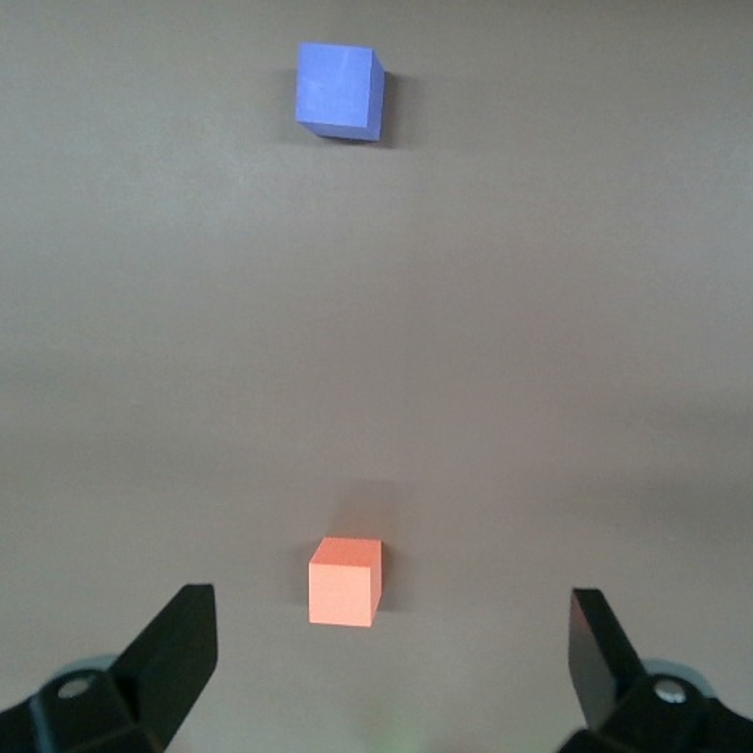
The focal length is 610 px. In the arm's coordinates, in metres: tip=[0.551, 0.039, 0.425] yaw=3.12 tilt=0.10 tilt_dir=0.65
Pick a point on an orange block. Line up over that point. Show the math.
Orange block: at (345, 565)
Where the gripper would land: (457, 361)
Gap right in the image: about -0.107 m
Gap up in the image: about -0.189 m
Image right, in the arm's axes = (cos(yaw), sin(yaw)) = (cos(3.12), sin(3.12)) = (-1.000, 0.022)
Image up, in the arm's axes = (-sin(yaw), cos(yaw)) = (-0.022, -1.000)
Move = gap right * image right + gap up * image up = -0.107 * (-1.000, 0.022) + (-0.189) * (-0.022, -1.000) = (0.111, 0.187) m
Goal = tip + move = (0.551, 0.039) + (0.111, 0.187) = (0.662, 0.226) m
Distance to move = sqrt(0.111^2 + 0.187^2) = 0.217 m
Already lined up (within 0.02 m)? 0.217 >= 0.02, so no
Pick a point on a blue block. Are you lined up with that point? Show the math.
Blue block: at (342, 79)
Where the gripper would land: (457, 361)
Gap right in the image: about -0.087 m
Gap up in the image: about 0.239 m
Image right, in the arm's axes = (cos(yaw), sin(yaw)) = (cos(3.12), sin(3.12)) = (-1.000, 0.022)
Image up, in the arm's axes = (-sin(yaw), cos(yaw)) = (-0.022, -1.000)
Move = gap right * image right + gap up * image up = -0.087 * (-1.000, 0.022) + 0.239 * (-0.022, -1.000) = (0.082, -0.241) m
Goal = tip + move = (0.551, 0.039) + (0.082, -0.241) = (0.633, -0.202) m
Distance to move = sqrt(0.082^2 + (-0.241)^2) = 0.255 m
Lined up (within 0.02 m)? 0.255 >= 0.02, so no
